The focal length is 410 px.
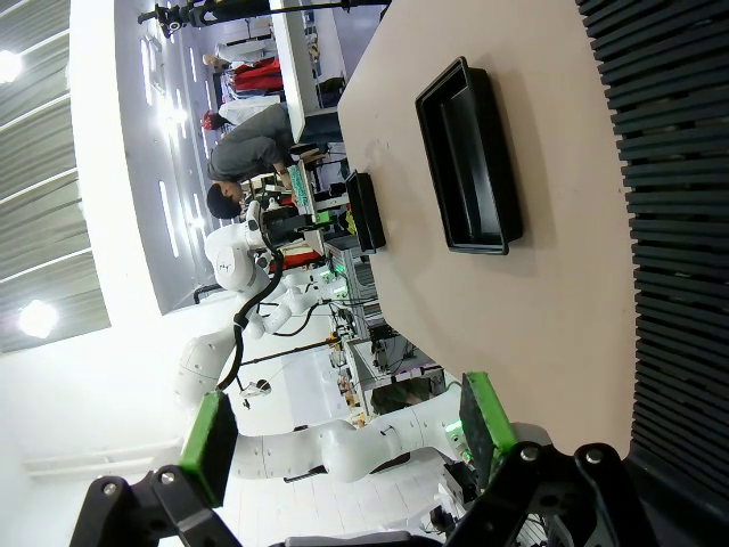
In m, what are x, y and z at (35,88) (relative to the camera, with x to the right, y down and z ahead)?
(-3.940, -2.339, 3.369)

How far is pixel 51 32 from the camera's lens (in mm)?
3239

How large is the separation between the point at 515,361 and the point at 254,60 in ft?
20.183

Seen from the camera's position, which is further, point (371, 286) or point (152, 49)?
point (152, 49)

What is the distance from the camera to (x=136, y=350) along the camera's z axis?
384.2cm

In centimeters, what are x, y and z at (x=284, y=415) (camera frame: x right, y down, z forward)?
(-58.2, 93.0, 279.7)

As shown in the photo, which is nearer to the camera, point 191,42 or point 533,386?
point 533,386

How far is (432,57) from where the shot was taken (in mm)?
445

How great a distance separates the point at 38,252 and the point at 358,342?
3.906 metres

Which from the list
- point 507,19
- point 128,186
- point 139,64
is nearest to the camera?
point 507,19

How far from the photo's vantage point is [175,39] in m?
5.266

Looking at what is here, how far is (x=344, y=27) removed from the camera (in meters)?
3.535

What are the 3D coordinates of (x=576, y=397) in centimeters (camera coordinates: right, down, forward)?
(19.6, 10.5, 34.0)

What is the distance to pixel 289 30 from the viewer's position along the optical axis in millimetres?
1717

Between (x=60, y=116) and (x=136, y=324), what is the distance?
260.5cm

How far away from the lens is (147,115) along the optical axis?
447.7cm

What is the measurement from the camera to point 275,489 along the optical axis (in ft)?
11.626

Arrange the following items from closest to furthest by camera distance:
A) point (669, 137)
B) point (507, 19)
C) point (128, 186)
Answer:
point (669, 137) → point (507, 19) → point (128, 186)

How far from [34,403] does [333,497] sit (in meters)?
3.540

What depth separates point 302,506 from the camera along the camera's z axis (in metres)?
3.294

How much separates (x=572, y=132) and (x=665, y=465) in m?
0.248

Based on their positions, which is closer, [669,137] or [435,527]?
[669,137]

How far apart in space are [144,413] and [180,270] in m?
1.924
